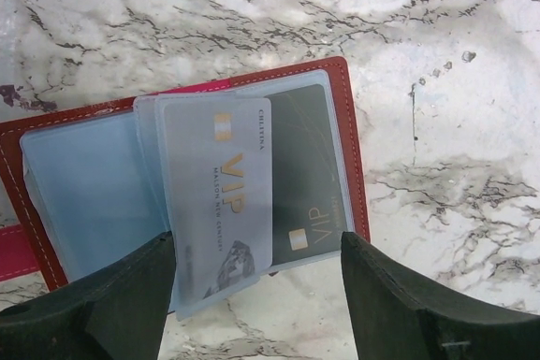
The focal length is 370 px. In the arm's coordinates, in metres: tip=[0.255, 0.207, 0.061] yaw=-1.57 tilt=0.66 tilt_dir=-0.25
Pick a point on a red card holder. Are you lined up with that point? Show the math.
Red card holder: pixel (3, 136)
Where the gripper would land if lowered straight down: (252, 222)
Gap right in the picture ≈ -0.103 m
Gap up in the picture ≈ 0.044 m
Picture right, in the arm's axes = (cos(yaw), sin(yaw)) = (cos(-1.57), sin(-1.57)) = (0.001, -1.000)
Picture up, in the arm's axes = (-sin(yaw), cos(yaw)) = (1.000, 0.001)
Move = gap right · picture right + gap up · picture up = -0.103 · (0.001, -1.000) + 0.044 · (1.000, 0.001) = (0.044, 0.103) m
Target = tip + move = (0.255, 0.207) + (0.044, 0.103) = (0.299, 0.310) m
Length of the move = √(0.044² + 0.103²) = 0.112 m
Lined up (within 0.02 m)? 0.112 ≥ 0.02, so no
